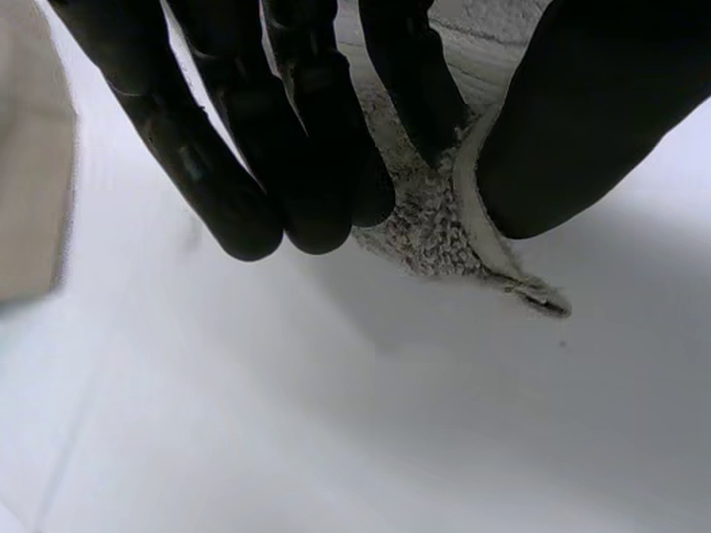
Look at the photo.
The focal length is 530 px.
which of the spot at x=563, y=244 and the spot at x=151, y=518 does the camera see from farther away The spot at x=151, y=518.
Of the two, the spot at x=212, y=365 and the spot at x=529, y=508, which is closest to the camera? The spot at x=529, y=508.
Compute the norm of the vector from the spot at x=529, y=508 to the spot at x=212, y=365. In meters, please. Roughly 0.143 m.
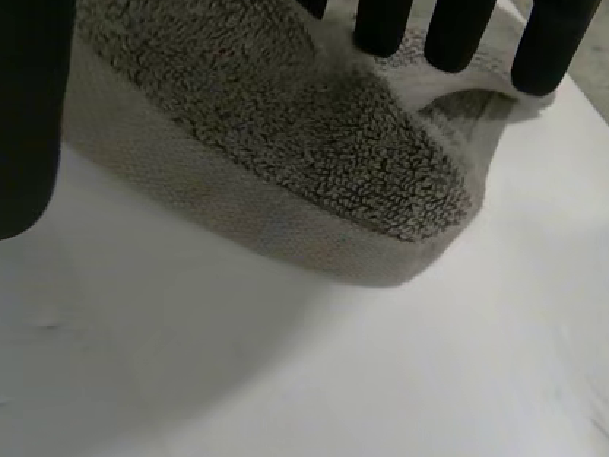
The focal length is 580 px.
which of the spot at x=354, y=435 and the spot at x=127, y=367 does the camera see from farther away The spot at x=354, y=435.
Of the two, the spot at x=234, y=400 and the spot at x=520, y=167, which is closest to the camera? The spot at x=234, y=400.
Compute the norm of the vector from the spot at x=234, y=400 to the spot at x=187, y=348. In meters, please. Roughly 0.017 m.
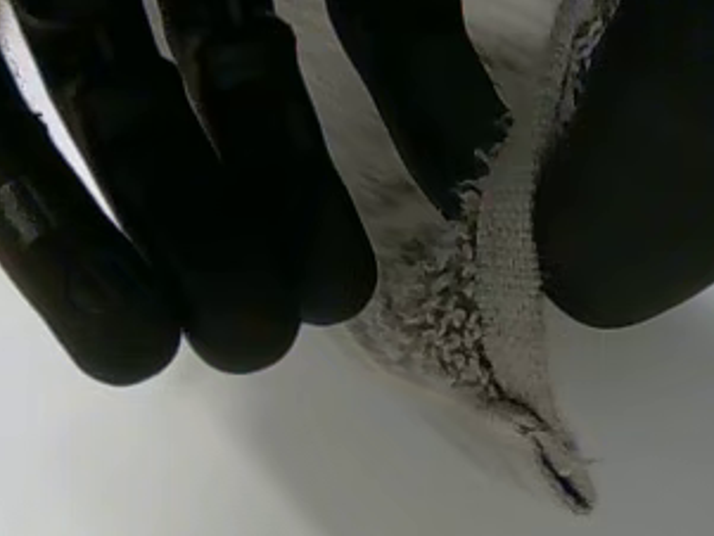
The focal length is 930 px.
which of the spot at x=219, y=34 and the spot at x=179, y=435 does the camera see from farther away The spot at x=179, y=435.
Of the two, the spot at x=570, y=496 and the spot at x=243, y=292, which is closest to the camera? The spot at x=243, y=292.
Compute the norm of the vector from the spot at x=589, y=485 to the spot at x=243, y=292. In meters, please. Roughly 0.092 m.
